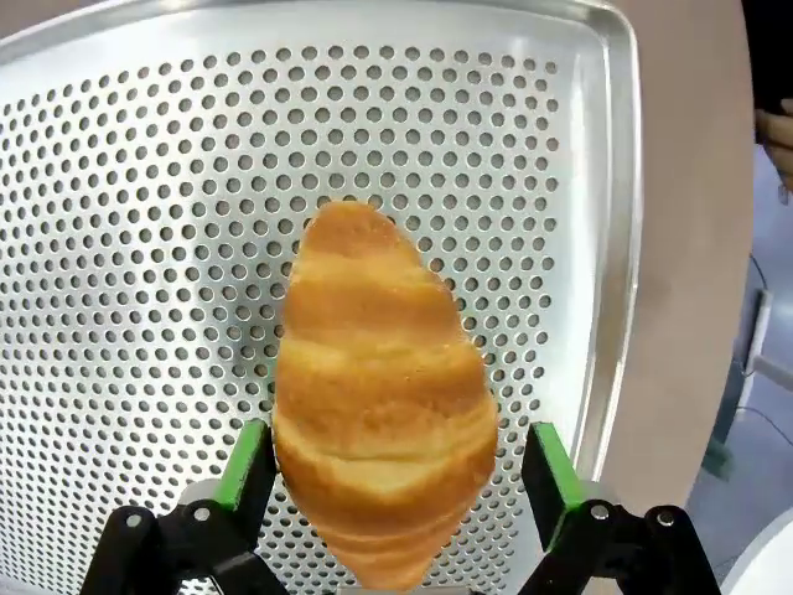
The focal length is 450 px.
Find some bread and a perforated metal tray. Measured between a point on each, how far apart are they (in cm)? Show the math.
Bread: at (384, 415), depth ≈ 10.6 cm
Perforated metal tray: at (177, 139), depth ≈ 12.6 cm
Difference in the image plane ≈ 10.5 cm
Depth difference = 12.6 - 10.6 = 2.0 cm
Straight-line distance = sqrt(difference in the image plane^2 + depth difference^2) = sqrt(10.5^2 + 2.0^2) = 10.7 cm
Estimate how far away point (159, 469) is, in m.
0.157
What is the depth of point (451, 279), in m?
0.152
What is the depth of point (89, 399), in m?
0.146
